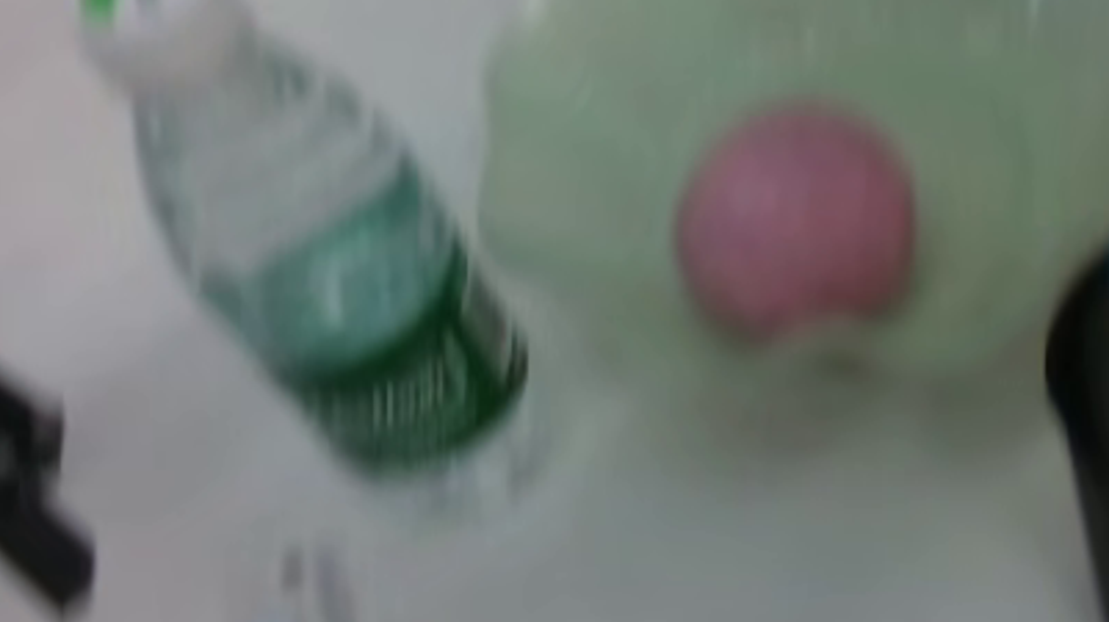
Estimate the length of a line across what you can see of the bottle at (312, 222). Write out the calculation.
Actual size: about 5.6 cm
Opposite edges: (214, 309), (401, 144)
Apparent size = sqrt((401 - 214)^2 + (309 - 144)^2) = 249 px
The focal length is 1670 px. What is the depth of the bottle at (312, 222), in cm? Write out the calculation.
Distance = focal length * actual size / apparent size = 1670 * 5.6 / 249 = 37.6 cm
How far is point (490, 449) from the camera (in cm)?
43.7
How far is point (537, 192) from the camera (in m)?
0.463
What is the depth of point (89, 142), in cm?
59.9
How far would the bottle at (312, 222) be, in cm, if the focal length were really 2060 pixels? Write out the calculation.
Distance = focal length * actual size / apparent size = 2060 * 5.6 / 249 = 46.3 cm
